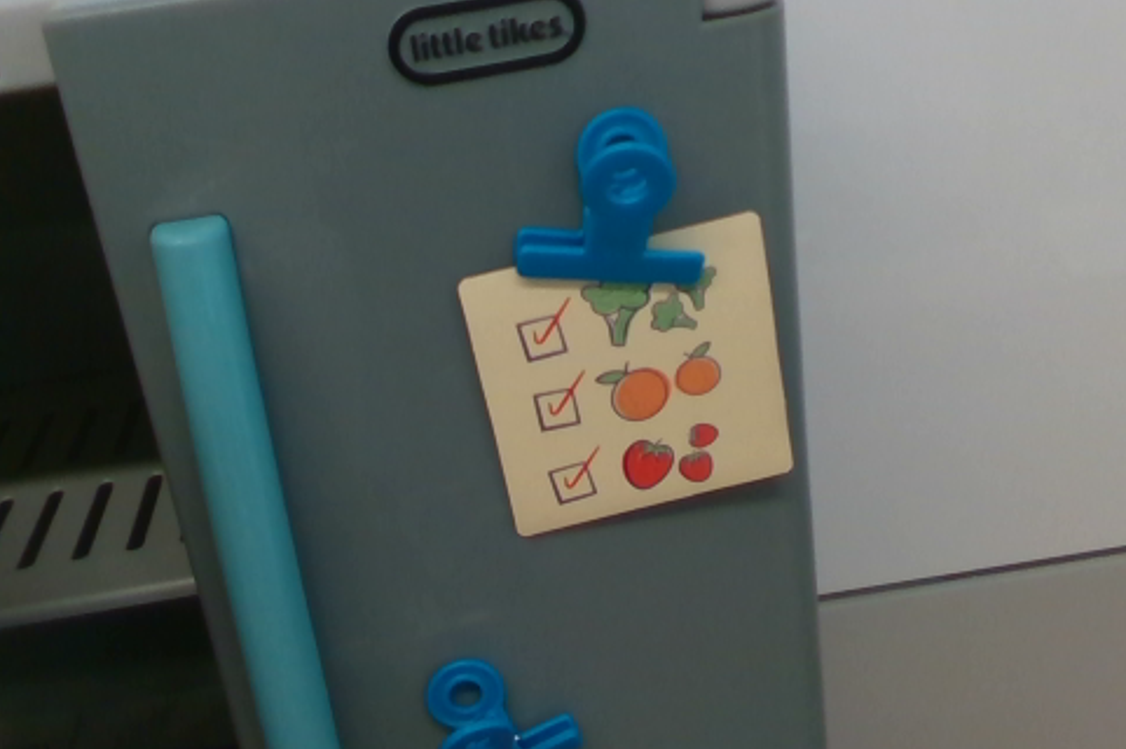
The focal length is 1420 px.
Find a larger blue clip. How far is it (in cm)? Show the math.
Position in the image: (612, 200)
Edges: (609, 111), (609, 282)
Size in the image = 282 − 111 = 171 px
Physical size ≈ 4.3 cm
Depth = focal length × physical size ÷ size in the image = 1420 × 4.3 ÷ 171 = 35.7 cm
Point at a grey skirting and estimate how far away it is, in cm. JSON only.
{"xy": [1056, 726], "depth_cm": 69.9}
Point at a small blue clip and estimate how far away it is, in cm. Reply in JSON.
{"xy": [490, 726], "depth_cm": 40.7}
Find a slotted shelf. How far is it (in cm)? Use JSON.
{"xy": [26, 539], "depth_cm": 51.0}
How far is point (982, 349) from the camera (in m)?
0.62
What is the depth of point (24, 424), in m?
0.61
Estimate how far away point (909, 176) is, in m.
0.59
